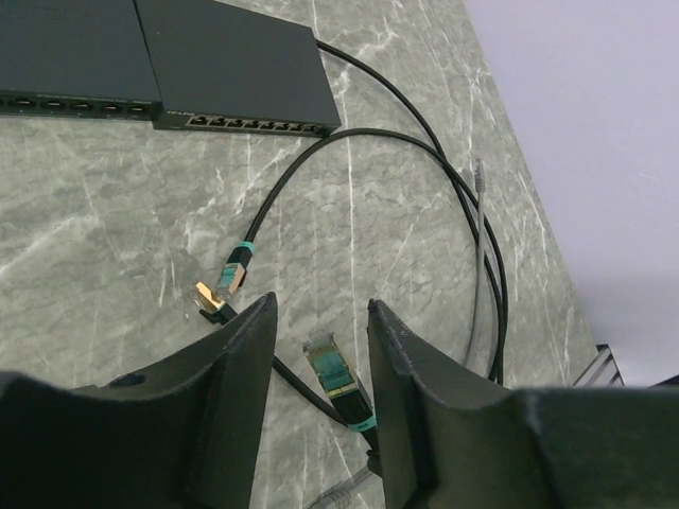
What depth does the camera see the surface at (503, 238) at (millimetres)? 551 millimetres.
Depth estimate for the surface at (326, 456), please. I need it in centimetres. 29.8 centimetres.
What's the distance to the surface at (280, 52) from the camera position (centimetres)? 34.6 centimetres.
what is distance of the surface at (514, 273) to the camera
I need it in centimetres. 54.4 centimetres.
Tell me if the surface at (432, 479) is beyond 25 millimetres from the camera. Yep.
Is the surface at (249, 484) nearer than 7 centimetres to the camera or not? Nope.
